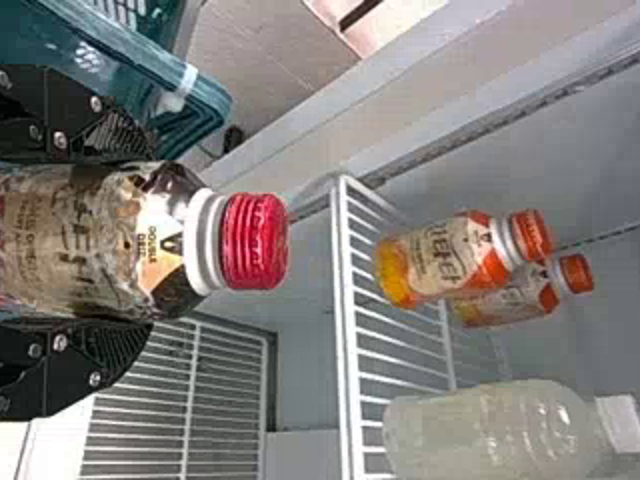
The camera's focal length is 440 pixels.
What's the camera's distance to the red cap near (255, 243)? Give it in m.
~0.160 m
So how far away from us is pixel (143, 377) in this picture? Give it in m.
~0.659 m
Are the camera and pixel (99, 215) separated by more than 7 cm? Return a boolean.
true
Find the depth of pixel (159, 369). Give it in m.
~0.683 m
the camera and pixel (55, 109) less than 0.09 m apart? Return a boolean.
false
